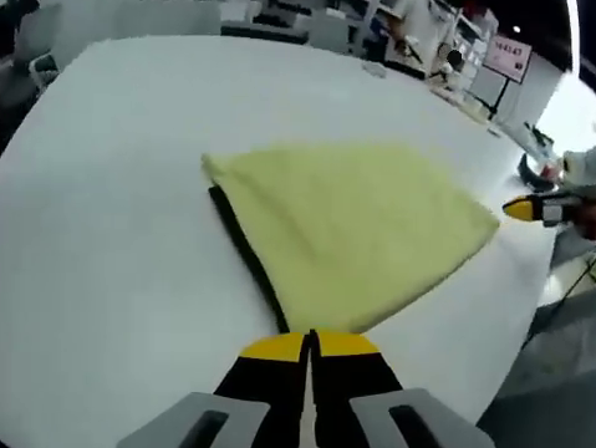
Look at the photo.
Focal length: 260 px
Q1. Looking at this photo, what's the depth of the surface at (342, 171) in inches?
A1. About 7.5 inches

Q2. Quick one: depth of the surface at (136, 255) in inches?
A2. About 5.8 inches

Q3. In this photo, does the surface at (254, 50) lie less than 7 inches from the point the shot was taken from?
A3. No

Q4. Is the surface at (122, 340) or is the surface at (157, 208) the farther one from the camera?
A4. The surface at (157, 208)

Q5. depth of the surface at (97, 261)
Use inches.
A5. About 5.6 inches

Q6. How far is the surface at (254, 50) away from the surface at (136, 255) in inches?
A6. About 13.8 inches

